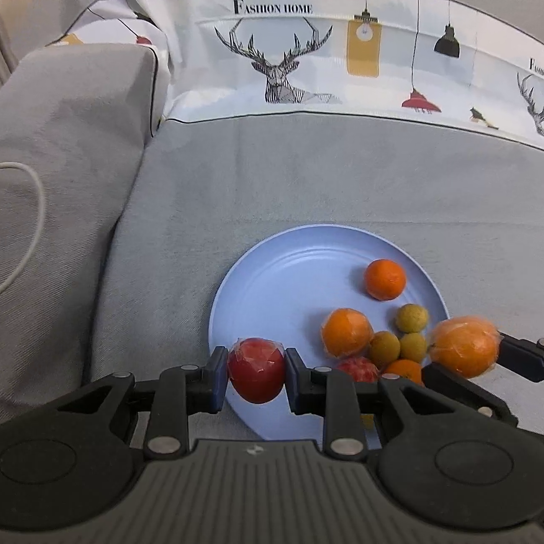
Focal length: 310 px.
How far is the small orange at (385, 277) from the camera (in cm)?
26.0
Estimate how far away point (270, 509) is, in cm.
4.3
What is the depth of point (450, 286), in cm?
26.8
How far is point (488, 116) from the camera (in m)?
0.426
